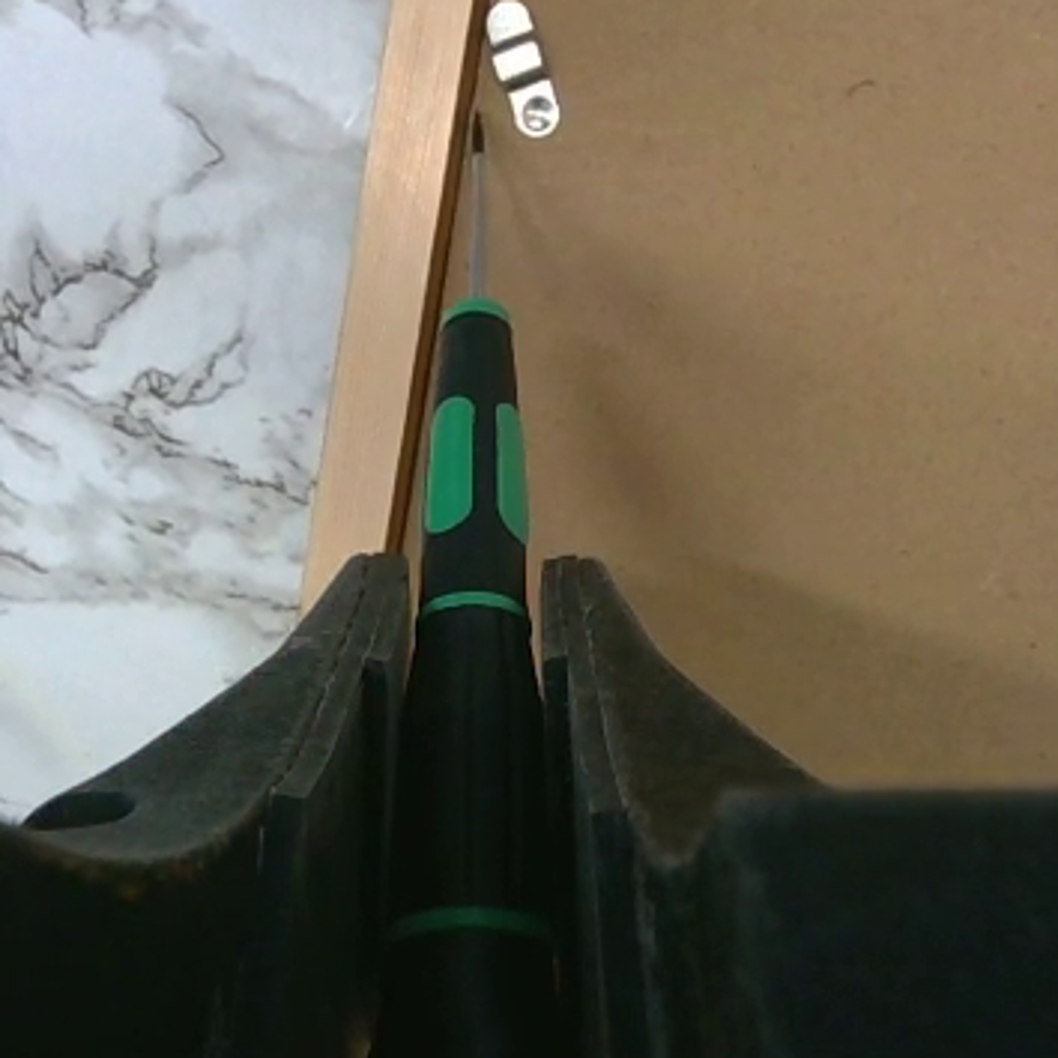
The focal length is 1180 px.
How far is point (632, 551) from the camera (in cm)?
19.7
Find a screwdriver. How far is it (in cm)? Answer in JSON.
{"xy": [470, 1038], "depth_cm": 9.2}
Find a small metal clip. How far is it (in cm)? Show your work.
Location: (509, 22)
Endpoints: (500, 1), (541, 135)
Span in the image = √((541 - 500)² + (135 - 1)²) = 140 px
Actual span ≈ 2.4 cm
Depth = focal length × actual span / span in the image = 1180 × 2.4 / 140 = 20.2 cm
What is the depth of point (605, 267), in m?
0.195
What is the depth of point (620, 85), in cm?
19.3
